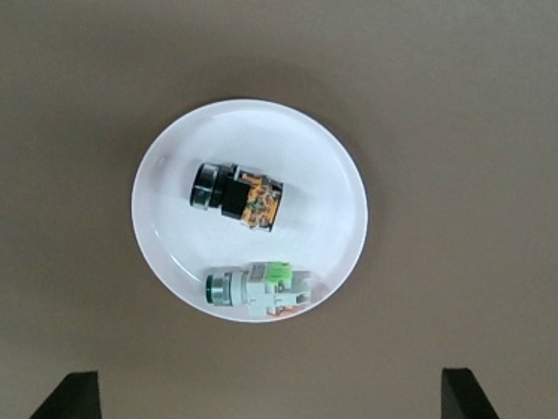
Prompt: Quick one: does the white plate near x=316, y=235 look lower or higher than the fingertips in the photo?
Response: higher

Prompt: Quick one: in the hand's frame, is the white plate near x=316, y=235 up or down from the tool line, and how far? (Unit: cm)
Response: down 2.6 centimeters

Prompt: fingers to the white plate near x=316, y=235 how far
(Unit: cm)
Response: 29.6 centimeters

